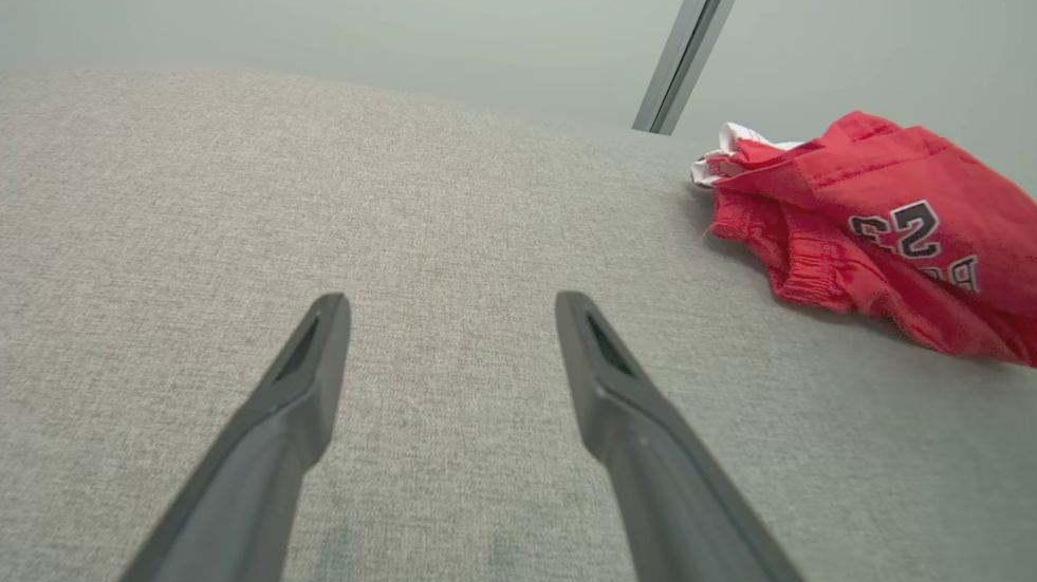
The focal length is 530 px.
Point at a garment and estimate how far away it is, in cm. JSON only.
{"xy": [890, 229], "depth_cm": 23.3}
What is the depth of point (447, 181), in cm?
30.3
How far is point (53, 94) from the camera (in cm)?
33.3
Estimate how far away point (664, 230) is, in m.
0.296
